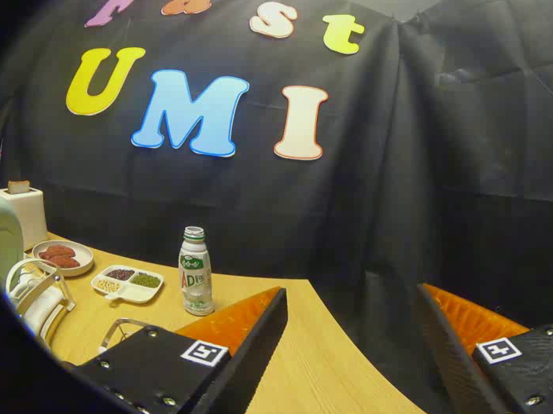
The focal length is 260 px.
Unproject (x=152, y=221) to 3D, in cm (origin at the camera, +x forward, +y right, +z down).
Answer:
(79.2, -42.0, 5.9)

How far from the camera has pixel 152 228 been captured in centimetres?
79.3

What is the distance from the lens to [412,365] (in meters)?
0.599

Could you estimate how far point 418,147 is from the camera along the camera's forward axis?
29.41 inches

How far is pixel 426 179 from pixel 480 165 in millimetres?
197

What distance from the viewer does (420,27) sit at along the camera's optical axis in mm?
745

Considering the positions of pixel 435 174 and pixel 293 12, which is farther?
pixel 293 12

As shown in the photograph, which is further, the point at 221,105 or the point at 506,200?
the point at 221,105

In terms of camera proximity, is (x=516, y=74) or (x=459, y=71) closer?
(x=516, y=74)

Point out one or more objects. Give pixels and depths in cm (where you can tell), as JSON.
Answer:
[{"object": "light wooden table", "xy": [316, 398]}, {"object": "white plastic bottle", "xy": [197, 272], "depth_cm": 45.8}]

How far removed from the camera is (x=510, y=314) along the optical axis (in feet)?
1.320

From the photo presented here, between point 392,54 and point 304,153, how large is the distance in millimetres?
676

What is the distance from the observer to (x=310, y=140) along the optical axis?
872 millimetres

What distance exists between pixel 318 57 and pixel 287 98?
10.17 inches

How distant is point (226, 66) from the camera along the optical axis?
0.785 metres

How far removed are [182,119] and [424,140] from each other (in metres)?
0.839

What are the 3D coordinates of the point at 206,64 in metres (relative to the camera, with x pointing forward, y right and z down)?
(0.766, -0.293, -0.554)

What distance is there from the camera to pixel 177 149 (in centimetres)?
79.1
